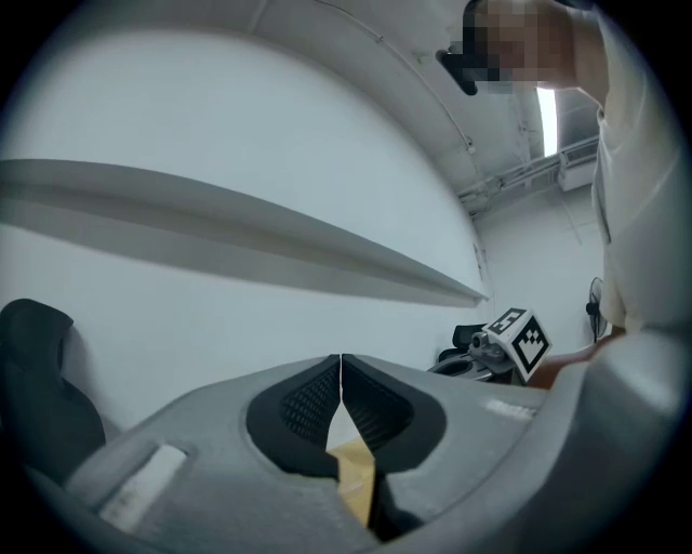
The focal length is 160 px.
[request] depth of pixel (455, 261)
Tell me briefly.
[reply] Pixel (455, 261) sits about 118.3 centimetres away.
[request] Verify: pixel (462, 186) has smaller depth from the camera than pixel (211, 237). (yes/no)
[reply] no
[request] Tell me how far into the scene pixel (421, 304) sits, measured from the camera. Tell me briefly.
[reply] 98.8 centimetres.
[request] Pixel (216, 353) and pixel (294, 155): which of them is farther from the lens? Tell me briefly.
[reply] Pixel (294, 155) is the more distant one.
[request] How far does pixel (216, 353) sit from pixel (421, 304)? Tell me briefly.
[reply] About 104.9 centimetres.
